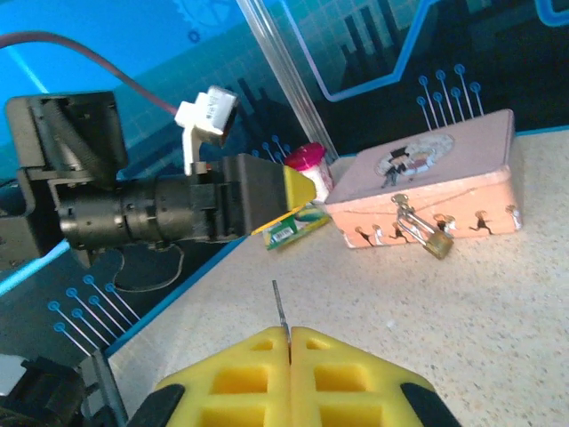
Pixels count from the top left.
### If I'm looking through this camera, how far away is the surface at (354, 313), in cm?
The surface at (354, 313) has a depth from the camera of 43 centimeters.

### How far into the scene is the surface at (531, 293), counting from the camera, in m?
In this image, the depth of the surface at (531, 293) is roughly 0.33 meters.

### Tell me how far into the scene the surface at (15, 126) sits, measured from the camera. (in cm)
The camera is separated from the surface at (15, 126) by 24 centimeters.

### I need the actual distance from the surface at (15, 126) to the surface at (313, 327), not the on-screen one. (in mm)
The distance separating the surface at (15, 126) and the surface at (313, 327) is roughly 363 millimeters.

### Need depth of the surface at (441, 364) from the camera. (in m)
From the viewpoint of this photo, the surface at (441, 364) is 0.32 meters away.

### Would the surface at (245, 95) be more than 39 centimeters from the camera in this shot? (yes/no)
Yes.

